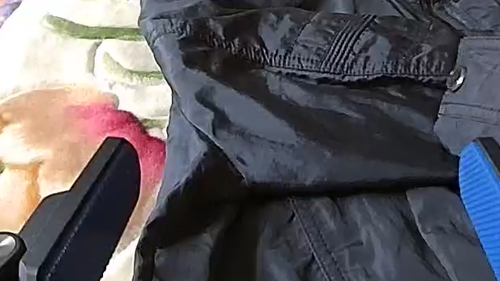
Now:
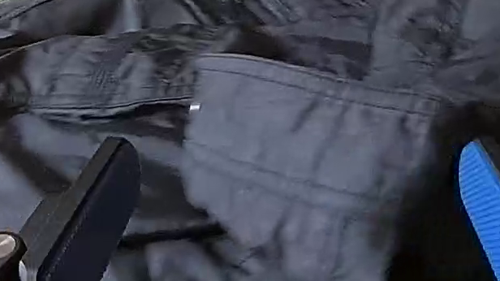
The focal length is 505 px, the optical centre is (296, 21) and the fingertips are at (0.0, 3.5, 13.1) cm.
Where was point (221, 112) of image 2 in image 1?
out of view
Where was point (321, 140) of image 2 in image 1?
out of view
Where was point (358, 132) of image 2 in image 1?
out of view
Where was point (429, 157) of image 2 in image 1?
out of view
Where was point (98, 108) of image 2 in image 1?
[338, 74]
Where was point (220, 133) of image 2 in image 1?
out of view
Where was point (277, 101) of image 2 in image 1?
out of view
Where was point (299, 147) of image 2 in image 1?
out of view
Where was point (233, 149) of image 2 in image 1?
out of view
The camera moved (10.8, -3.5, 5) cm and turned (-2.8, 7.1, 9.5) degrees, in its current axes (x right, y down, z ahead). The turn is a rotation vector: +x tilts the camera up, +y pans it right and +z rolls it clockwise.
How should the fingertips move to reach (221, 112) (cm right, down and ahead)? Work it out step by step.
Match in image 1: out of view, so can't triangulate
Depth by eye: about 20.0 cm
Right of the camera: about -3.1 cm
Down from the camera: about 3.7 cm
From the fingertips = (right, down, depth) - fingertips = (-3.1, 3.7, 20.0) - (0.0, 3.5, 13.1) = (-3.1, 0.2, 6.9) cm
Between the fingers? no
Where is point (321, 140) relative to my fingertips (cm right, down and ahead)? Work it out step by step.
Match in image 1: out of view, so can't triangulate
Depth by eye: about 17.2 cm
Right of the camera = (x - centre x) * depth / focal length = (321 - 296) * 17.2 / 505 = 0.9 cm
Down from the camera = (y - centre y) * depth / focal length = (140 - 21) * 17.2 / 505 = 4.1 cm
From the fingertips = (right, down, depth) - fingertips = (0.9, 4.1, 17.2) - (0.0, 3.5, 13.1) = (0.9, 0.6, 4.1) cm
Between the fingers? no
